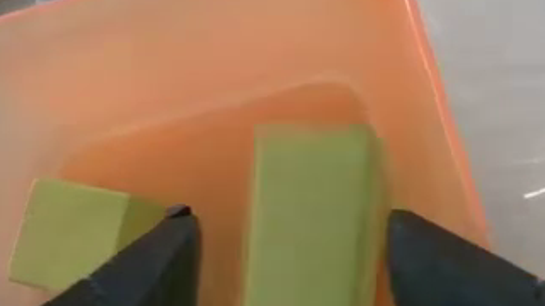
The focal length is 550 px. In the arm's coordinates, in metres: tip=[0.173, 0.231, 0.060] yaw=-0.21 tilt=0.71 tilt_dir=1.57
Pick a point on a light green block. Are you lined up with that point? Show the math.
Light green block: pixel (307, 257)
Where the gripper would land if lowered straight down: (301, 240)
Error right in the image ≈ 0.002 m
Error up in the image ≈ -0.004 m
Image right, in the arm's axes = (cos(yaw), sin(yaw)) = (cos(-0.21), sin(-0.21)) = (0.978, -0.208)
Image up, in the arm's axes = (-sin(yaw), cos(yaw)) = (0.208, 0.978)
Move = error right × image right + error up × image up = 0.002 × (0.978, -0.208) + (-0.004) × (0.208, 0.978) = (0.001, -0.004) m
New position = tip + move = (0.173, 0.231) + (0.001, -0.004) = (0.174, 0.227) m
Distance to move = √(0.001² + (-0.004)²) = 0.004 m
Lined up (within 0.02 m)? 0.004 < 0.02, so yes
